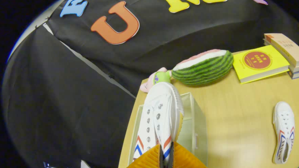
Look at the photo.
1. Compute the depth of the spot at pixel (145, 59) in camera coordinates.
75.1 cm.
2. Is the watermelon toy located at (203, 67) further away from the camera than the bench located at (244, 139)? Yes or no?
Yes.
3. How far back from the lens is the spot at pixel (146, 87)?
63.4 cm.
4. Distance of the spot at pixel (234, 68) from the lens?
37.4 cm.
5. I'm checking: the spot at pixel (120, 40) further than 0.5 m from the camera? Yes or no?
Yes.
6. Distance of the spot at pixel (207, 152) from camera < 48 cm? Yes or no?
Yes.
